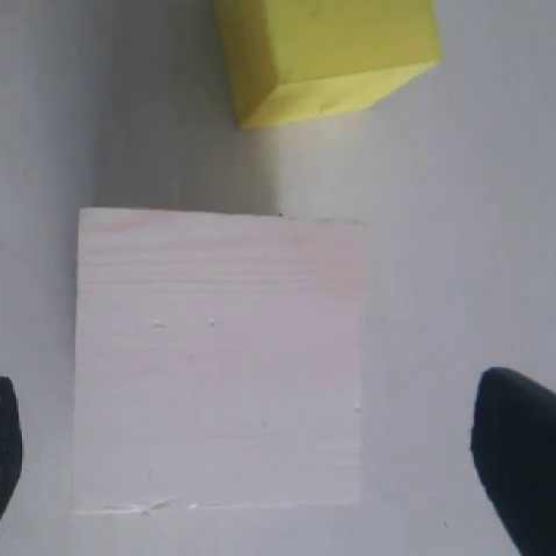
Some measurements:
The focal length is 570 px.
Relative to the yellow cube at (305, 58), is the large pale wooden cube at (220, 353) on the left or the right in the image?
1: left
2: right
1
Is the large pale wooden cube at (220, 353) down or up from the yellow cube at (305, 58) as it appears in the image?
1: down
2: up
1
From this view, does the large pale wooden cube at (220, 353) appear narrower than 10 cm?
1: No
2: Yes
2
